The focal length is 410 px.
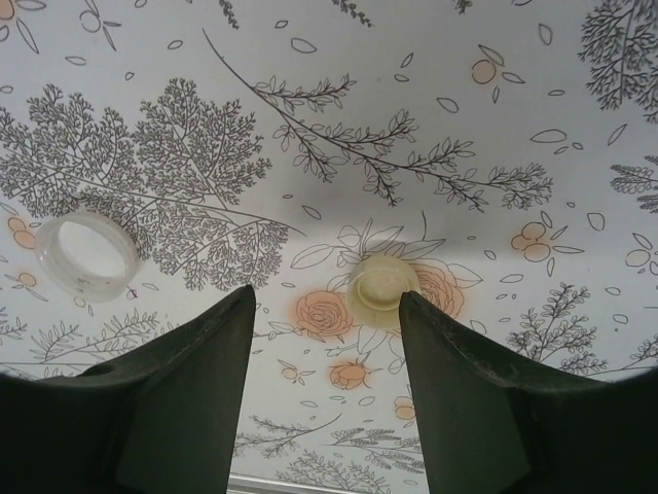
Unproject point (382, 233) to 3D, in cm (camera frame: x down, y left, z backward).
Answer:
(-0.5, -2.1, -16.1)

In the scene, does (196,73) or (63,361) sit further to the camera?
(63,361)

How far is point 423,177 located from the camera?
0.148 m

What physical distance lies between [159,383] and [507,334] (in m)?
0.155

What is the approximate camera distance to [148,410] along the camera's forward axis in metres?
0.063

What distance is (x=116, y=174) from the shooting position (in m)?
0.162

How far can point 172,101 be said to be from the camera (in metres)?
0.145

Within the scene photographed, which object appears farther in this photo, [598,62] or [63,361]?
[63,361]

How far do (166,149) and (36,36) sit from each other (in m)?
0.055

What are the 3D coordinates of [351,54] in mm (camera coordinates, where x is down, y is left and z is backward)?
(-62, -7, -131)

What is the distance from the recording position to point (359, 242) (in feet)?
0.539

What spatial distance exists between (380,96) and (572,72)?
0.060 metres

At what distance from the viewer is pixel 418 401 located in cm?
11.7

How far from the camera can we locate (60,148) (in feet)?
0.524

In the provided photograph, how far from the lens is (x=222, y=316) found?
11.1 cm

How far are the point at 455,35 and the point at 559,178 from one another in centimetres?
6.2

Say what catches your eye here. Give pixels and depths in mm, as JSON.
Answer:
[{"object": "counter", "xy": [463, 124], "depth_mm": 137}]

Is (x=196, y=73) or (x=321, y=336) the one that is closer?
(x=196, y=73)
